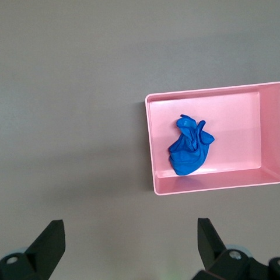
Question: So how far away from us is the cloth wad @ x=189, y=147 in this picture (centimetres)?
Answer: 58.3 cm

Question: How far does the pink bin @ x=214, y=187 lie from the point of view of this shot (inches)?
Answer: 21.6 in

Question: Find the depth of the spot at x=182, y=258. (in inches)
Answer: 26.6 in

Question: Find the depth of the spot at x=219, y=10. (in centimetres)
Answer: 56.9 cm

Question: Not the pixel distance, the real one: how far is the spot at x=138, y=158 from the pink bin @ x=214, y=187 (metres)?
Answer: 0.215 m

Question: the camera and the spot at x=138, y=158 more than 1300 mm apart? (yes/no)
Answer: no

